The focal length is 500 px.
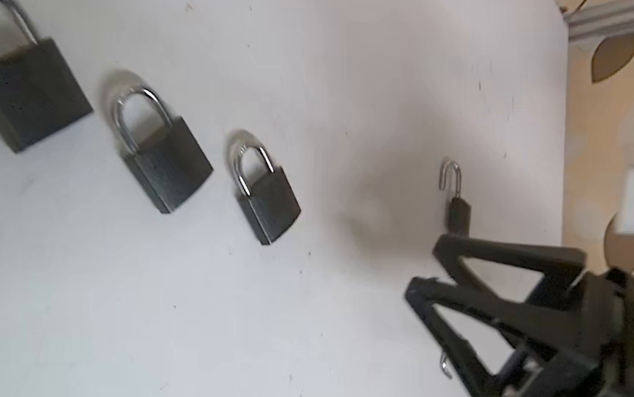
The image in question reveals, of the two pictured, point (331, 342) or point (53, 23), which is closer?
point (53, 23)

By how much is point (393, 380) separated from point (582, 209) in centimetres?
56.7

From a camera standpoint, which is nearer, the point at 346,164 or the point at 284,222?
the point at 284,222

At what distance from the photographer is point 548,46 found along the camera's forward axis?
703 mm

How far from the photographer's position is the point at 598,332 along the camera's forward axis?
0.215m

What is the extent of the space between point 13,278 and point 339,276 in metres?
0.191

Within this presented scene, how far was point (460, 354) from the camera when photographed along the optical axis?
0.244 m

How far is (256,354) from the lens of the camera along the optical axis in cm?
26.6

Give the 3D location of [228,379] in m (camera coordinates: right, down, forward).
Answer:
(-0.046, 0.088, 0.250)

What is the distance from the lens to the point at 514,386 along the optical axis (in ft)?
0.774

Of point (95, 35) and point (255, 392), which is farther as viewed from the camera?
point (255, 392)

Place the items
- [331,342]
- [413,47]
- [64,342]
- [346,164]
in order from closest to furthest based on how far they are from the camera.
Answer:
[64,342]
[331,342]
[346,164]
[413,47]

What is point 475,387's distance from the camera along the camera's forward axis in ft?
0.786

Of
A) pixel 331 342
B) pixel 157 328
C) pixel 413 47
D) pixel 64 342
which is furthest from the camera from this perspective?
pixel 413 47

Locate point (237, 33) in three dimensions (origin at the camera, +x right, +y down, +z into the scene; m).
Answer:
(-0.042, -0.081, 0.270)

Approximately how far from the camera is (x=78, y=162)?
201mm

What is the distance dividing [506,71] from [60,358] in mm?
537

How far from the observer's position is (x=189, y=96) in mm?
244

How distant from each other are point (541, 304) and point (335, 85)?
0.589ft

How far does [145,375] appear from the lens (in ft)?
0.709

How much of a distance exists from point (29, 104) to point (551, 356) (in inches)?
9.02

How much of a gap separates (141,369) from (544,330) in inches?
7.09

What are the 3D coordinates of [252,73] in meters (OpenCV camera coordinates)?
(-0.035, -0.063, 0.276)
